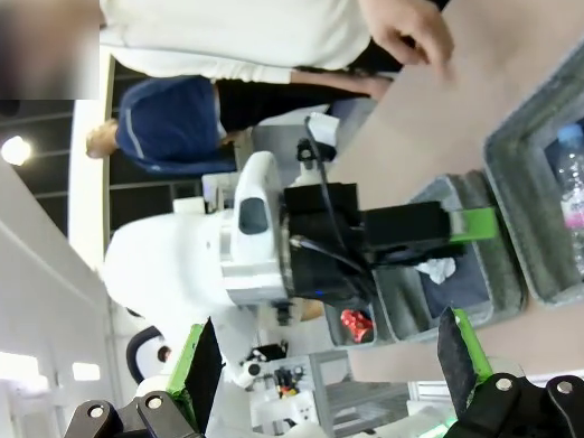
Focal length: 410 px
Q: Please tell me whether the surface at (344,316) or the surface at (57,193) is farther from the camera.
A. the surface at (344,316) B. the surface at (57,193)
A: B
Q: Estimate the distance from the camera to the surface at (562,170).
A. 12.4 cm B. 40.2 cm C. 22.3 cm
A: B
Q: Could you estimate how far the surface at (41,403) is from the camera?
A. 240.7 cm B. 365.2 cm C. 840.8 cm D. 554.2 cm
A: A
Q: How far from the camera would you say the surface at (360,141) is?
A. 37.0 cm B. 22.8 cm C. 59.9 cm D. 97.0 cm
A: D
